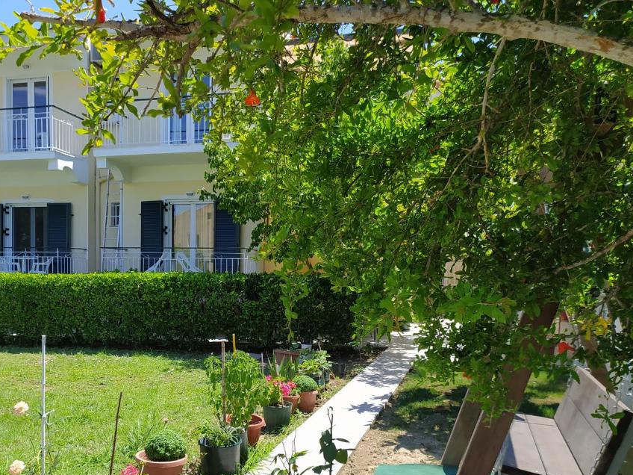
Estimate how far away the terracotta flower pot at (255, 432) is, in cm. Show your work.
Edge pixels: (260, 415), (249, 444)
Physical size ≈ 33.4 cm
Size in the image = √((260 − 249)² + (444 − 415)²) = 31 px
Focal length ≈ 540 px
Depth = focal length × physical size / size in the image = 540 × 33.4 / 31 = 581.8 cm
